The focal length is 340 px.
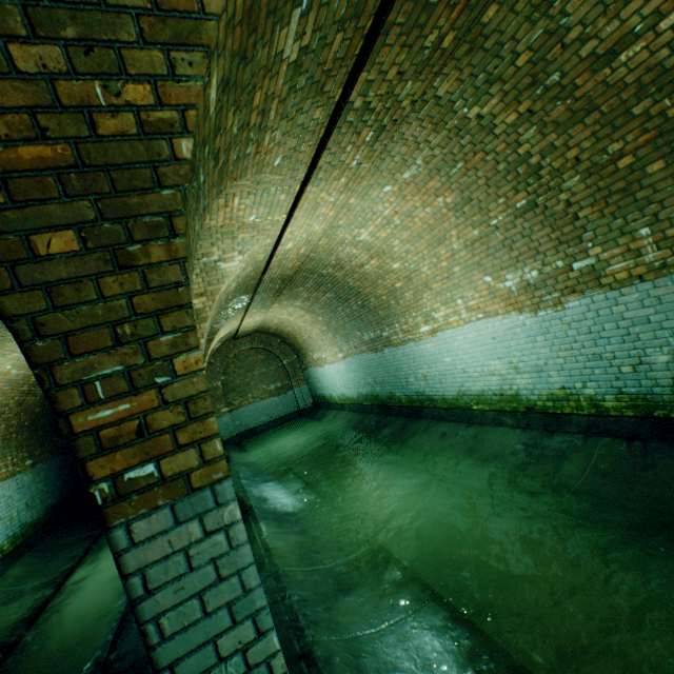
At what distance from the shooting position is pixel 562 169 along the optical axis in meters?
3.77

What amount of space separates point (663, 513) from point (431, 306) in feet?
14.5

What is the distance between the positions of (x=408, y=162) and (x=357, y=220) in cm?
159

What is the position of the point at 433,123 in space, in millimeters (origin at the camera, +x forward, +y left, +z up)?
(3812, -1090, 2413)

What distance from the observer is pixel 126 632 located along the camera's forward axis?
428cm

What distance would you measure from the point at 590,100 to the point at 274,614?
5706mm

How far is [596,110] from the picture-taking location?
322cm

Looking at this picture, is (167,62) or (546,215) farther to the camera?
(546,215)

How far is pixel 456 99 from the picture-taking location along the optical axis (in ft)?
11.5

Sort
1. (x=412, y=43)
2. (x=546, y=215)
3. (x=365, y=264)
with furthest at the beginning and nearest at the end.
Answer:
(x=365, y=264) → (x=546, y=215) → (x=412, y=43)

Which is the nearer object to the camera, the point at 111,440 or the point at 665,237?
the point at 111,440

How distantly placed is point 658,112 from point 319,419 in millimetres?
12870

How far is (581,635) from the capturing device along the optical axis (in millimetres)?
2561

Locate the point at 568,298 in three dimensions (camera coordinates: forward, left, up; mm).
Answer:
(4434, -3041, 506)

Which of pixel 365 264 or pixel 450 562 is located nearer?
pixel 450 562

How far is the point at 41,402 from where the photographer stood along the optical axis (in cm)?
1022

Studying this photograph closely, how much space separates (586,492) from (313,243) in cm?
550

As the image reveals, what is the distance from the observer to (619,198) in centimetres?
357

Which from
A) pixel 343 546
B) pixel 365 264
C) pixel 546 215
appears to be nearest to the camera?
pixel 546 215

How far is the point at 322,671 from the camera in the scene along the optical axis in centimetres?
245

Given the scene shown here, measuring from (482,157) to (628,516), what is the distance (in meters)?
4.21

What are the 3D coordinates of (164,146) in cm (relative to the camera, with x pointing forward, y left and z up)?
(131, 67, 74)

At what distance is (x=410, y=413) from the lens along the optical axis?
8641 mm
